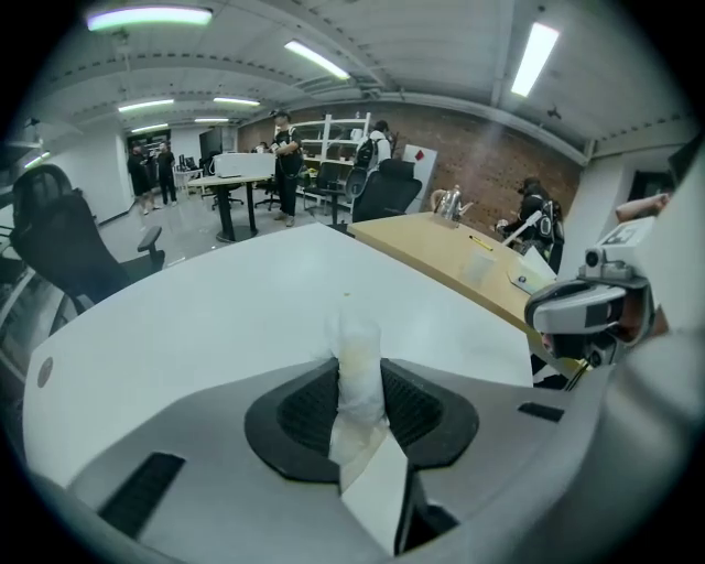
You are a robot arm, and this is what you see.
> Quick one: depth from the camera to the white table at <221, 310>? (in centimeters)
Roughly 18.5 cm
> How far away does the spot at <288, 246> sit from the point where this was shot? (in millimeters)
Roughly 344 mm
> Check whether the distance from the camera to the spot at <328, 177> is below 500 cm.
Yes
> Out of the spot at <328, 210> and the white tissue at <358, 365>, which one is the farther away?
The spot at <328, 210>
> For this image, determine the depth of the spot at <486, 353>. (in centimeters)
Roughly 20.8 cm
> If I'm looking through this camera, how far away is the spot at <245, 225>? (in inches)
Roughly 85.3 in
